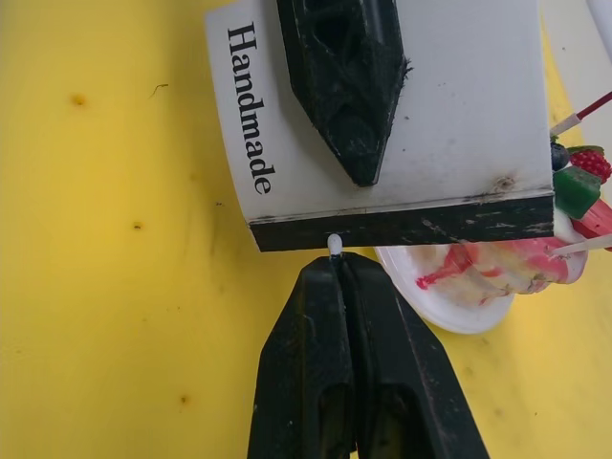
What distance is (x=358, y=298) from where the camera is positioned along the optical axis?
7.5 centimetres

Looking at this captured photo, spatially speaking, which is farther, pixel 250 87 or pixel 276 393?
pixel 250 87

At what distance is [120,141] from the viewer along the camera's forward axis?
151 mm

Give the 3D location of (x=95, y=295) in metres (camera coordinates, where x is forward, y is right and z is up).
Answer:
(0.130, -0.073, -0.024)

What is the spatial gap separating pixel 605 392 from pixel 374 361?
1.026 ft

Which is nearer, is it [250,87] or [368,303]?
[368,303]

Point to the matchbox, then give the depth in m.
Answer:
(459, 124), 0.088 m

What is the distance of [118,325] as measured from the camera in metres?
0.13

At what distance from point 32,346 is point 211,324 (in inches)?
2.26

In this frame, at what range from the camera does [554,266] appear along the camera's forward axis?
0.524 ft

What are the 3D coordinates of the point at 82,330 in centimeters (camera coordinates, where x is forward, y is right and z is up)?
(12.5, -7.4, -3.5)

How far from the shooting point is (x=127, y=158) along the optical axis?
0.492ft

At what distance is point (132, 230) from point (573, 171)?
179 mm

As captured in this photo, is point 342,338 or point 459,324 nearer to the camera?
point 342,338

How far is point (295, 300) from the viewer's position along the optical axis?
0.248 feet

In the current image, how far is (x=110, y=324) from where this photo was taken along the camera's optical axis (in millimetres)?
129

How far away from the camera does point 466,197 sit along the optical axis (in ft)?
0.30

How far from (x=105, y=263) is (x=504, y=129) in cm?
13.3

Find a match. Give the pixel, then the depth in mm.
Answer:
(335, 245), 105 mm
